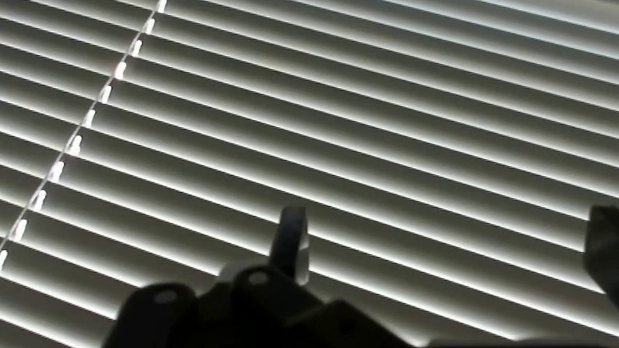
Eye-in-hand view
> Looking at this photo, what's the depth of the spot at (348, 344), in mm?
88 mm
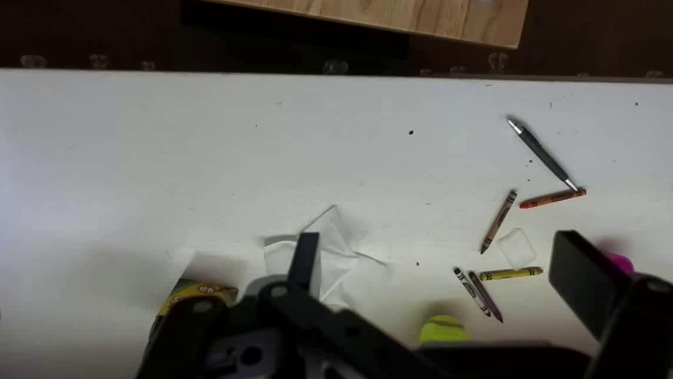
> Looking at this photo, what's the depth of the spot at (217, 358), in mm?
102 mm
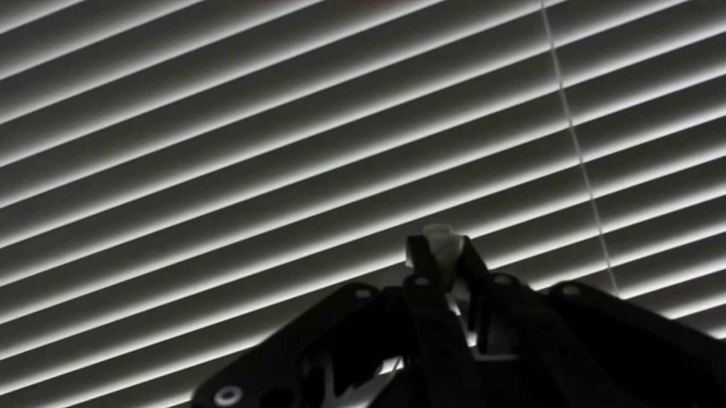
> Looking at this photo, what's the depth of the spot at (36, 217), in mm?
405 mm
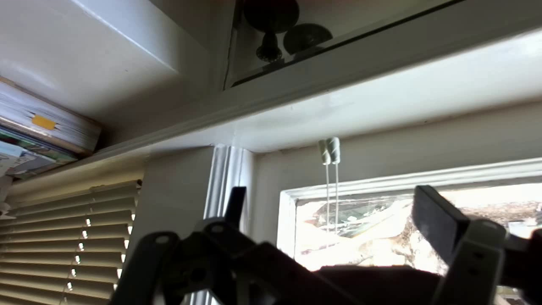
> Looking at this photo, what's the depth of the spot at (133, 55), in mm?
341 mm
